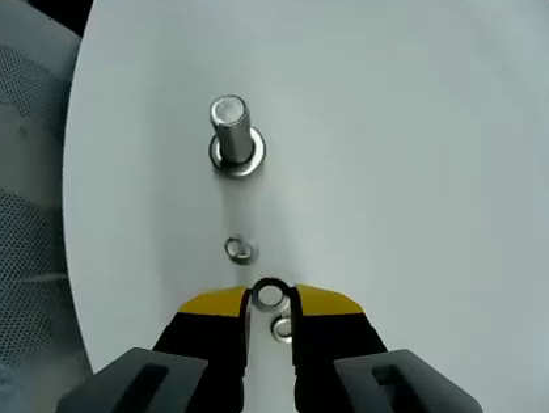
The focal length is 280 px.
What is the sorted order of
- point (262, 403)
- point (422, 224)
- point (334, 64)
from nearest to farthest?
point (262, 403) → point (422, 224) → point (334, 64)

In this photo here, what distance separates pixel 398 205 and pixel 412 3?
0.834 feet

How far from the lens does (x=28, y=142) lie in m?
0.181

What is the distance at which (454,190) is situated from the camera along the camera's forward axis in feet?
0.649

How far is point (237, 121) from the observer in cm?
12.6

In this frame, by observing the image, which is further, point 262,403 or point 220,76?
point 220,76

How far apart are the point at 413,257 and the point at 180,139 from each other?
19.5 cm

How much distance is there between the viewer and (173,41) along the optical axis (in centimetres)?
21.0

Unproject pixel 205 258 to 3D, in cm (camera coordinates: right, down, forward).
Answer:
(-4.6, 3.6, 18.0)

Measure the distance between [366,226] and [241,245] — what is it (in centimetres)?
8.7

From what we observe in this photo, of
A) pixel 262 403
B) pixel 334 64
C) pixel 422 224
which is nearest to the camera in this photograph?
pixel 262 403

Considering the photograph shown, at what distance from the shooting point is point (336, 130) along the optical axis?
20.1cm

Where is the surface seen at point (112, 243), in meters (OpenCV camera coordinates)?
(-0.117, 0.031, 0.177)

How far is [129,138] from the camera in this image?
192 millimetres

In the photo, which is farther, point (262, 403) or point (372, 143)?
point (372, 143)

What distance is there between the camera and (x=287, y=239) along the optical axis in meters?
0.185

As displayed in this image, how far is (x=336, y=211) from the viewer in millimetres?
190

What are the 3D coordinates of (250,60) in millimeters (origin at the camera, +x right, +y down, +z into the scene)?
(-19, -121, 208)

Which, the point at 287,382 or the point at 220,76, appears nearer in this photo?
the point at 287,382

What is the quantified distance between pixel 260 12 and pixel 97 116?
0.182 metres

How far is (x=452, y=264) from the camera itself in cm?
18.7

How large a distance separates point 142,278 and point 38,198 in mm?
138

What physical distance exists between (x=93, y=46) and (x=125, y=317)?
0.858 feet
